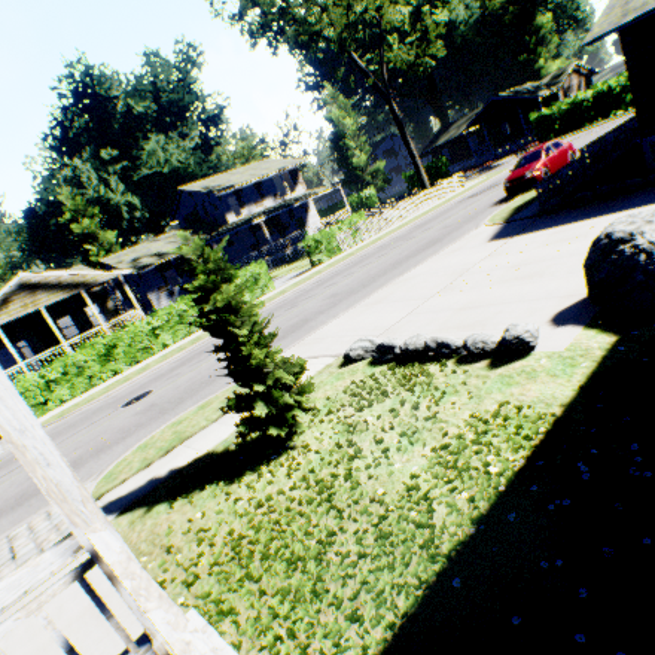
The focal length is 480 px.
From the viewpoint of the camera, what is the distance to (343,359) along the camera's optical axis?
423 inches

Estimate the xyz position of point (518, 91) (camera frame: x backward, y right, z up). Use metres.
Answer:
(-57.94, 23.38, 28.51)

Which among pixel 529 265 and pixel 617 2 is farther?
pixel 617 2

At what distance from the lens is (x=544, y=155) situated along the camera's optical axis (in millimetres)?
22437

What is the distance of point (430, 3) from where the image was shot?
245 feet

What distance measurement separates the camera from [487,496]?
465 centimetres

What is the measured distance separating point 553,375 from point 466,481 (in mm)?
2289

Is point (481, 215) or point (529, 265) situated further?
point (481, 215)

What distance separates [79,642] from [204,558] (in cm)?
156

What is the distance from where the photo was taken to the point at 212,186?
4688 cm

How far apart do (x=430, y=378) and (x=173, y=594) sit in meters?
4.79

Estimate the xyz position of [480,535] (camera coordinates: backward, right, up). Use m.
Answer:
(-4.21, 1.41, -1.91)

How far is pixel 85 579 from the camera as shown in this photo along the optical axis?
3.06 m

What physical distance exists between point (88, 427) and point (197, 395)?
462 cm

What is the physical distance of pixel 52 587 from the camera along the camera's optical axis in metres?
2.97

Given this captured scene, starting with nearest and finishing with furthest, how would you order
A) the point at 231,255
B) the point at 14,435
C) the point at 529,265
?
the point at 14,435 → the point at 529,265 → the point at 231,255

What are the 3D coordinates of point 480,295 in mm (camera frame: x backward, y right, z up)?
(-11046, 3621, 742)

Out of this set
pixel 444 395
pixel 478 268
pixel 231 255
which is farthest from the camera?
pixel 231 255

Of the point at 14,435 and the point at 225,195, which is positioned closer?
the point at 14,435

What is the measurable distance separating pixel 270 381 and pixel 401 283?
351 inches

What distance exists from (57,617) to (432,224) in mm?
24507

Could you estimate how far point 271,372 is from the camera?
7.71 meters

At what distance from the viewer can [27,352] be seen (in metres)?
42.5
